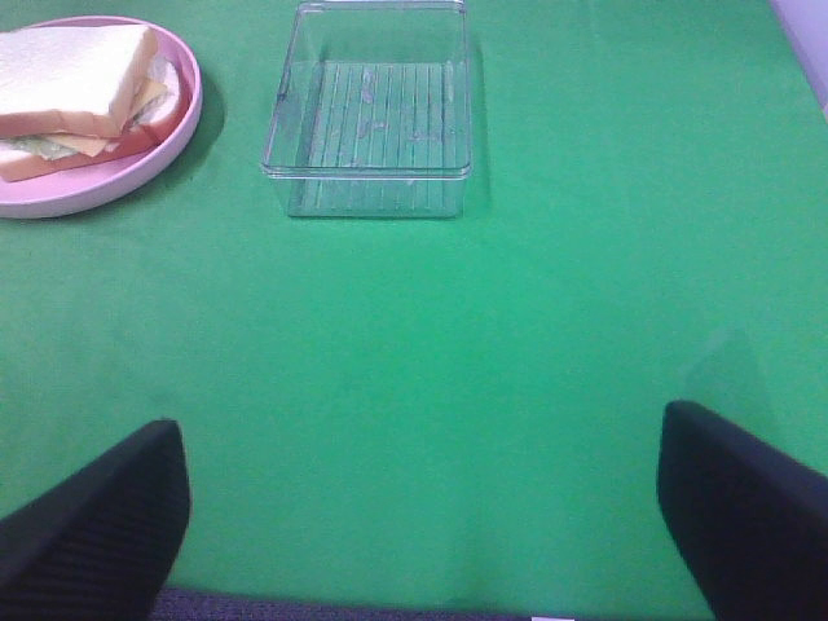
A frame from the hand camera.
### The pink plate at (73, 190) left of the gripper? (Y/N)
Y

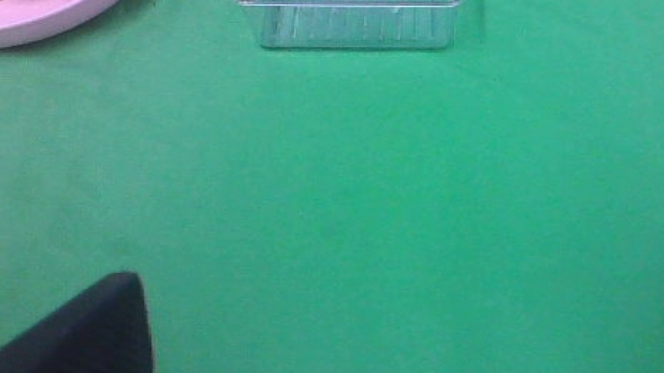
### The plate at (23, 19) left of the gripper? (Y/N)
Y

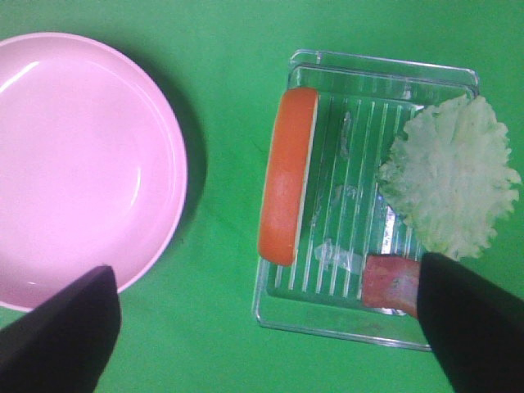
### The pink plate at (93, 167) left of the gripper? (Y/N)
Y

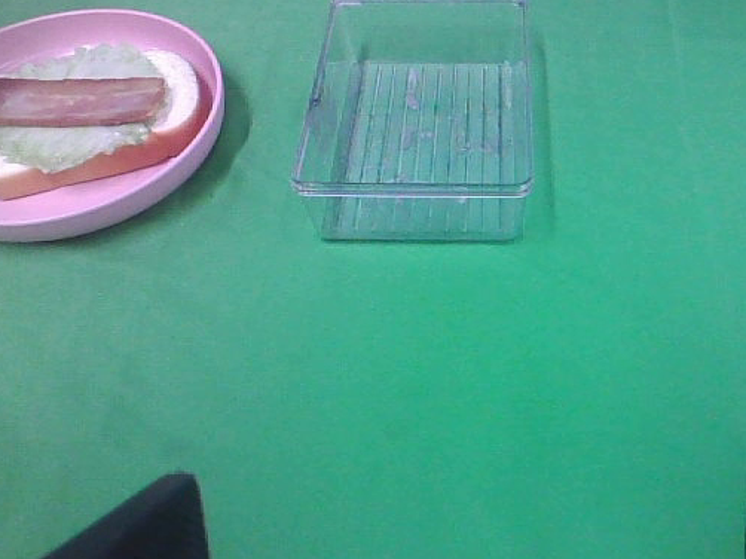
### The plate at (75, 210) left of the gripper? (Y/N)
Y

